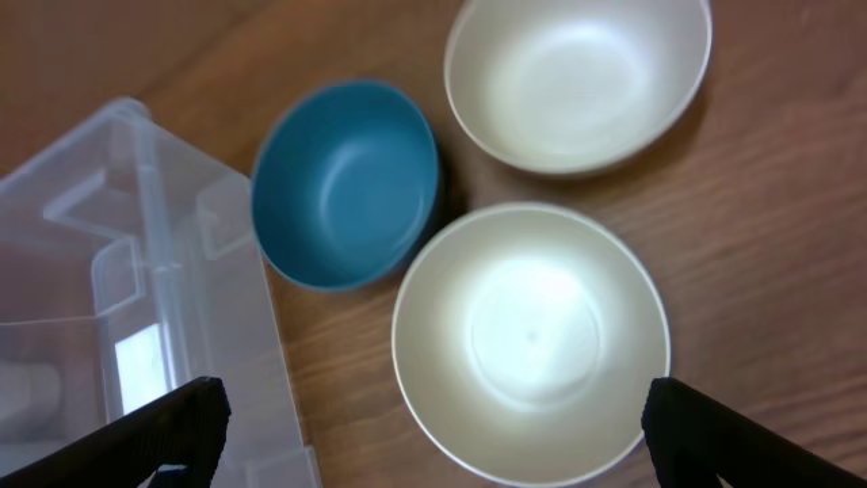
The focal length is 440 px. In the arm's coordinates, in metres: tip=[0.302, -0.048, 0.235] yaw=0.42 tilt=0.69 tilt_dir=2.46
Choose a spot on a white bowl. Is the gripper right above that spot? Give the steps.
White bowl: at (531, 351)
Where the gripper would land: (547, 346)
Gap right in the image ≈ -0.011 m
Gap up in the image ≈ -0.004 m
Image right, in the arm's axes = (cos(yaw), sin(yaw)) = (cos(0.42), sin(0.42)) = (0.913, 0.408)
Image up, in the arm's axes = (-sin(yaw), cos(yaw)) = (-0.408, 0.913)
Move = gap right × image right + gap up × image up = -0.011 × (0.913, 0.408) + (-0.004) × (-0.408, 0.913) = (-0.008, -0.008) m
Goal = tip + move = (0.302, -0.048) + (-0.008, -0.008) = (0.294, -0.056) m
Length of the move = √((-0.008)² + (-0.008)²) = 0.011 m
Lined up (within 0.02 m)? 0.011 < 0.02, so yes
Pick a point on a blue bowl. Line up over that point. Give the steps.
Blue bowl: at (347, 167)
Where the gripper would land: (547, 346)
Gap right in the image ≈ -0.175 m
Gap up in the image ≈ 0.157 m
Image right, in the arm's axes = (cos(yaw), sin(yaw)) = (cos(0.42), sin(0.42)) = (0.913, 0.408)
Image up, in the arm's axes = (-sin(yaw), cos(yaw)) = (-0.408, 0.913)
Move = gap right × image right + gap up × image up = -0.175 × (0.913, 0.408) + 0.157 × (-0.408, 0.913) = (-0.224, 0.072) m
Goal = tip + move = (0.302, -0.048) + (-0.224, 0.072) = (0.078, 0.024) m
Length of the move = √((-0.224)² + 0.072²) = 0.235 m
Lined up before moving (within 0.02 m)? 0.235 ≥ 0.02, so no
